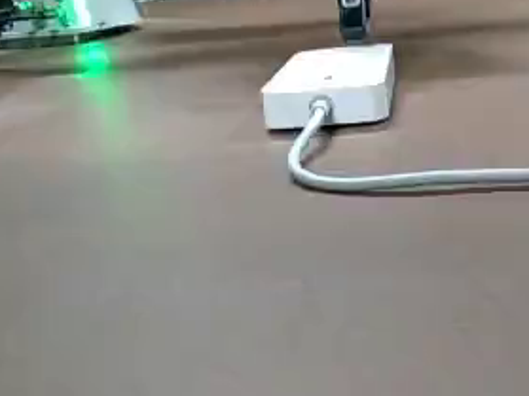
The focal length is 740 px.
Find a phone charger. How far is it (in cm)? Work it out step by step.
Pixel: (355, 74)
Opposite edges: (261, 91), (394, 81)
Size in pixels = √((394 − 261)² + (91 − 81)²) = 133 px
Physical size ≈ 9.1 cm
Distance from the camera = focal length × physical size ÷ size in pixels = 740 × 9.1 ÷ 133 = 50.6 cm
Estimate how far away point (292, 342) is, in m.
0.253
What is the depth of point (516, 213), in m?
0.336
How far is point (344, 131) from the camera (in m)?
0.493
